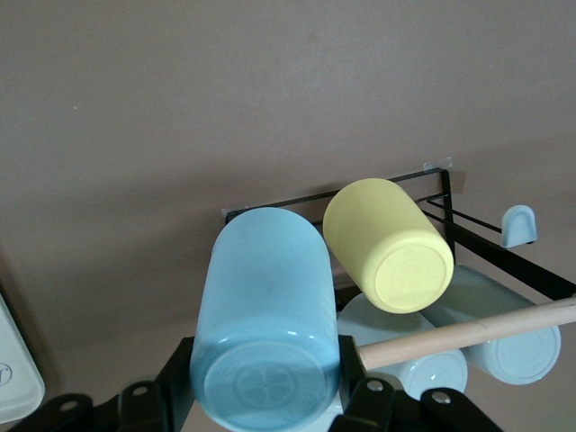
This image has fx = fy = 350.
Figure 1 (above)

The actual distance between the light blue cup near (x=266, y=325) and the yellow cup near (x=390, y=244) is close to 0.106 m.
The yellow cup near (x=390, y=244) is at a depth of 0.202 m.
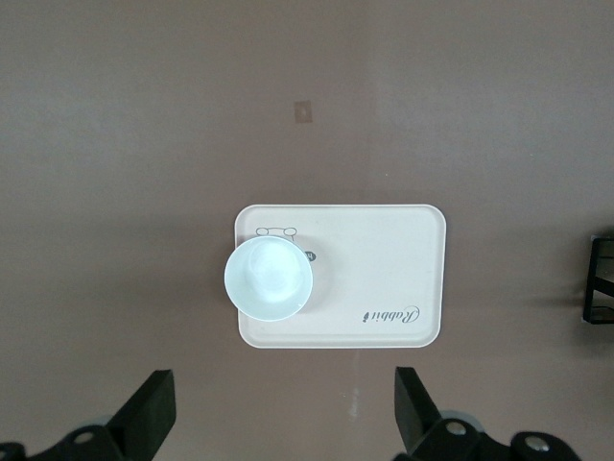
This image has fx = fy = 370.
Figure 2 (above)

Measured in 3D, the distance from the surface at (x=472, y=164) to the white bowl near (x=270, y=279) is 0.335 m.
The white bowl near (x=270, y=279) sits 0.544 m from the camera.
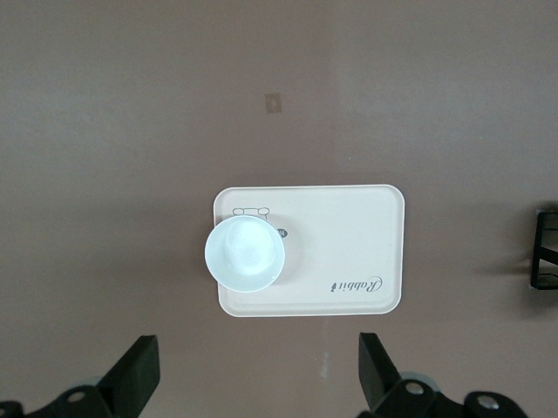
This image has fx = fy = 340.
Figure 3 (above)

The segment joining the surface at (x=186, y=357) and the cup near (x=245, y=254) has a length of 0.223 m.
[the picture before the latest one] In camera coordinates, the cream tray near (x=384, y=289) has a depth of 0.562 m.
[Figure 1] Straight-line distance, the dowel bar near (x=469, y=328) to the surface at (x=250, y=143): 0.238 m.
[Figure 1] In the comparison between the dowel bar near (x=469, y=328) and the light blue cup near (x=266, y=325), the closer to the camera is the light blue cup.
